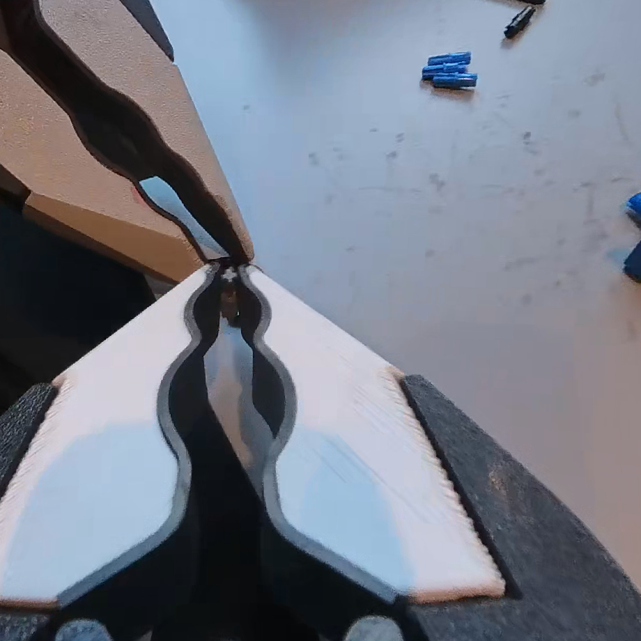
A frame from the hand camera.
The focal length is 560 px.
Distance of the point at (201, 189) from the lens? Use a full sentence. Relative to the camera, the point at (201, 189) sits at a depth of 6.6 inches.
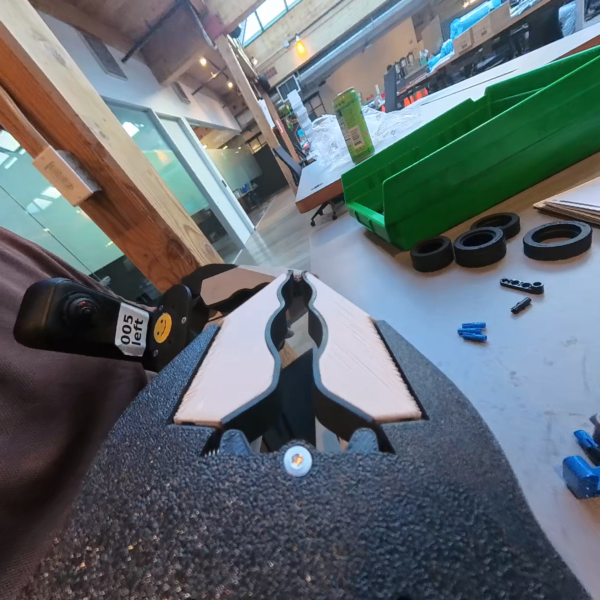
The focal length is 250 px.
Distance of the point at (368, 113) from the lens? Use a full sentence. Relative to the camera, the point at (368, 113) sits at a depth of 29.4 inches.
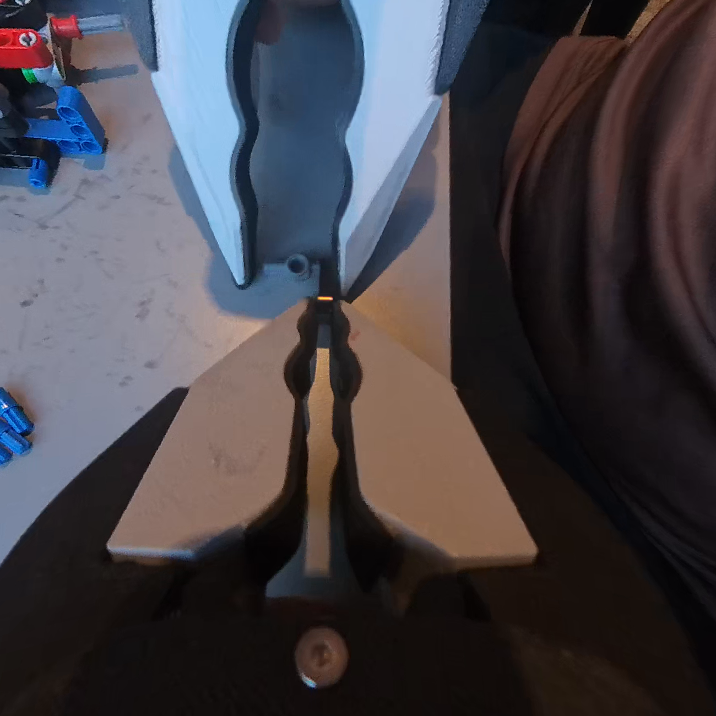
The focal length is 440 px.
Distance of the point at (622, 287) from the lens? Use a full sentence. Relative to the camera, the point at (622, 287) sits at a depth of 7.8 inches.
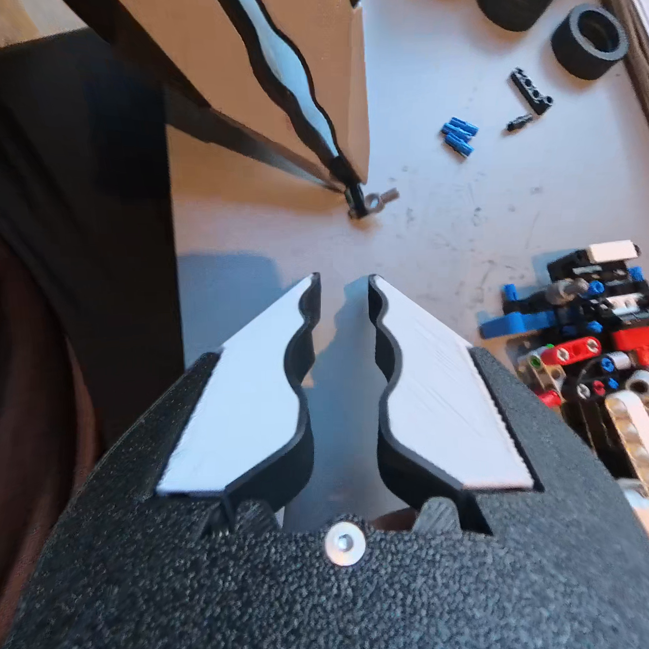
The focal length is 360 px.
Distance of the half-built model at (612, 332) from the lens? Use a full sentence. Relative to the camera, the half-built model at (612, 332) sits at a depth of 5.5 inches.
